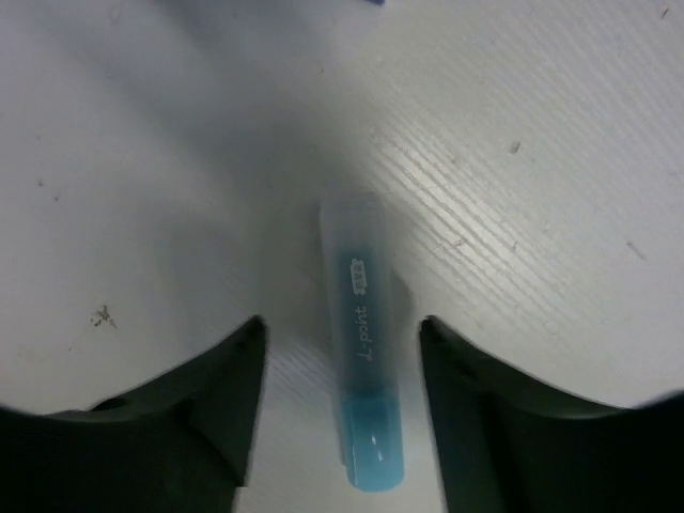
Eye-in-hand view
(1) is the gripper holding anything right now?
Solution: no, nothing gripped
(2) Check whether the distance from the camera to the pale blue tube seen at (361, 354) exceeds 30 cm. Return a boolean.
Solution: False
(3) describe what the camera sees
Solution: A slim translucent case with a blue end lies on a scuffed pale surface between two open dark gripper fingers.
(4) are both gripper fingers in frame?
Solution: yes, both are
